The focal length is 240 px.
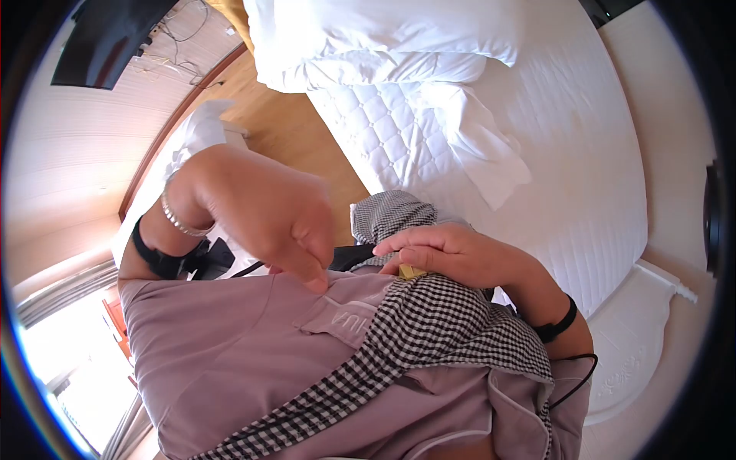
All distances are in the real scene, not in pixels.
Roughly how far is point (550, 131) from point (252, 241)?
37.90 inches

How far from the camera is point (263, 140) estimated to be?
4.419 feet

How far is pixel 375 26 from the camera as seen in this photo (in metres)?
0.35

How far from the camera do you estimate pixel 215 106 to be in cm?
87.0

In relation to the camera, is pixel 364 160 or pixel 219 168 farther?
pixel 364 160

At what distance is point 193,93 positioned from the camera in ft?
3.93

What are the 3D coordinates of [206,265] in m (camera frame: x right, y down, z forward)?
(-0.163, 0.048, 0.199)

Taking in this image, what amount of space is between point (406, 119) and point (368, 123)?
0.12 m

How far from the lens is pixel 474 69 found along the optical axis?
0.51 m

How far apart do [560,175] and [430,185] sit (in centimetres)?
54.4

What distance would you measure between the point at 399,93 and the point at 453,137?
0.700 feet

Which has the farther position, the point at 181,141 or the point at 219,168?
the point at 181,141

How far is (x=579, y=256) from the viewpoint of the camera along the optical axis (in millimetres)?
706

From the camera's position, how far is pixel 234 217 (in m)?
0.12

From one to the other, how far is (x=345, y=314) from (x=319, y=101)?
0.65m

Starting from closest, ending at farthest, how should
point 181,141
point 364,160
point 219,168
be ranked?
point 219,168
point 364,160
point 181,141

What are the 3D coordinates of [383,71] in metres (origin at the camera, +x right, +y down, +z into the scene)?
(0.046, -0.354, 0.482)

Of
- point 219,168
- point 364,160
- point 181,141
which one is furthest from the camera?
point 181,141

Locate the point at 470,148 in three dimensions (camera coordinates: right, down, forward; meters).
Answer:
(0.322, -0.215, 0.640)

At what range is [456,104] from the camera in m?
0.58

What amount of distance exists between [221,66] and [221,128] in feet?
2.75

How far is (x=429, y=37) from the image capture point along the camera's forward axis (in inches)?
14.95
